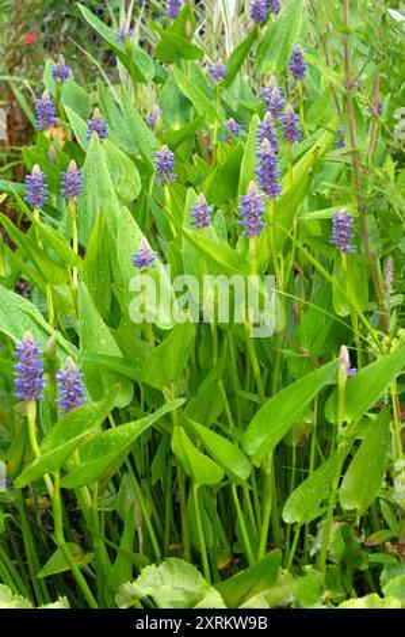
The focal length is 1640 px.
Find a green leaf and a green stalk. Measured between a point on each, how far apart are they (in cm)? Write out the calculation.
Green leaf: at (111, 447), depth ≈ 200.1 cm
Green stalk: at (201, 536), depth ≈ 213.8 cm
Gap across the image ≈ 16.7 cm
Depth gap = 213.8 - 200.1 = 13.7 cm
Distance = sqrt(gap across the image^2 + depth gap^2) = sqrt(16.7^2 + 13.7^2) = 21.6 cm
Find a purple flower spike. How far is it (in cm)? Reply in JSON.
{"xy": [29, 369], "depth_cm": 193.2}
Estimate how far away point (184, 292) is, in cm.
231.2
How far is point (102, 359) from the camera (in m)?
2.10
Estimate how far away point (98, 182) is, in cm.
244.0
